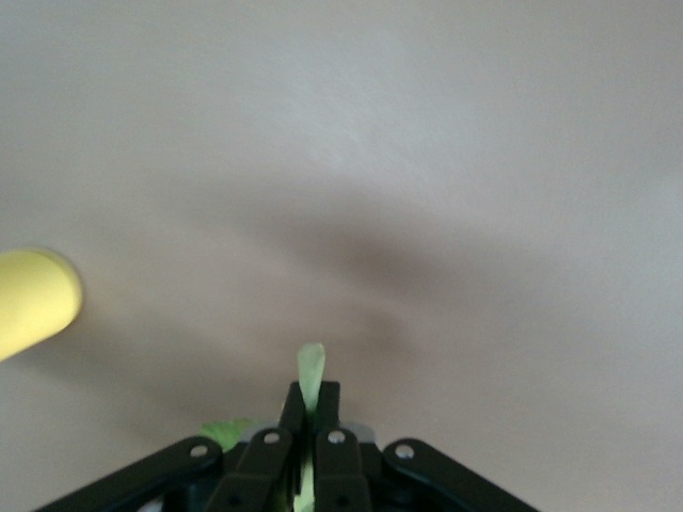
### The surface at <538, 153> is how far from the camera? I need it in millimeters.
Roughly 254 millimeters.

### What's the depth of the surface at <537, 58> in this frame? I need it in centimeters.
That's 24.4 centimeters.

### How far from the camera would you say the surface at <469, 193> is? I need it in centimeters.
It's roughly 26.2 centimeters from the lens.

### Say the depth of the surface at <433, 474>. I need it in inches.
Maybe 4.0 inches.

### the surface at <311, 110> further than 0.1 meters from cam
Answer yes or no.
Yes

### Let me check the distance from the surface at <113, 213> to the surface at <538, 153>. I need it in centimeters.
My estimate is 28.0 centimeters.

